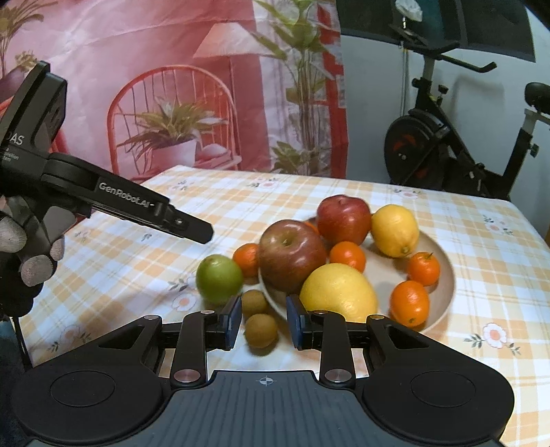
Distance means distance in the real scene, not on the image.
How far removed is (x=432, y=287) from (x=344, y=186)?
28.3 cm

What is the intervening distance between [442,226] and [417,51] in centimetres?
95.2

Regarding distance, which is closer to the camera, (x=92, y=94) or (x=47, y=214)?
(x=47, y=214)

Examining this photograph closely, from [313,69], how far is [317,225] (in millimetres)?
816

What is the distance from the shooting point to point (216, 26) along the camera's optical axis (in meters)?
0.57

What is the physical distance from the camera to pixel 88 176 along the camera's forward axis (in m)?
0.11

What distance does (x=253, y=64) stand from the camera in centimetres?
69.3

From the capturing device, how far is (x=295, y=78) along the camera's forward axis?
0.78 metres

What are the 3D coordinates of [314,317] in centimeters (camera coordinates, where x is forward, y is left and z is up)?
(10.0, -2.1, -3.1)

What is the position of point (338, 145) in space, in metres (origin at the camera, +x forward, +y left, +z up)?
(0.993, -0.314, 0.403)

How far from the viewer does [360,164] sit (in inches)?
57.65

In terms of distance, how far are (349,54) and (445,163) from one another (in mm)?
798

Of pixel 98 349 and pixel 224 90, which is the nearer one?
pixel 98 349

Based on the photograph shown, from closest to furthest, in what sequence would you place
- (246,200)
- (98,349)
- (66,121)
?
1. (98,349)
2. (246,200)
3. (66,121)

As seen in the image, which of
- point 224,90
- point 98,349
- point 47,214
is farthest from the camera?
point 224,90

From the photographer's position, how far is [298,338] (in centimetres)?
9.6

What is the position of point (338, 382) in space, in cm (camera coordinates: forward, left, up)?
(5.5, -1.9, -3.5)

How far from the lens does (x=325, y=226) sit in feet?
0.86

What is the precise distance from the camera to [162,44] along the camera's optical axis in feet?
1.74

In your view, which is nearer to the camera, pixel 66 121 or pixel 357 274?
pixel 357 274

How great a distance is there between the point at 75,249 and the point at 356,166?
4.960 feet

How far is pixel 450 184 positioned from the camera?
0.98m

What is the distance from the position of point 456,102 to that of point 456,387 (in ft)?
5.14
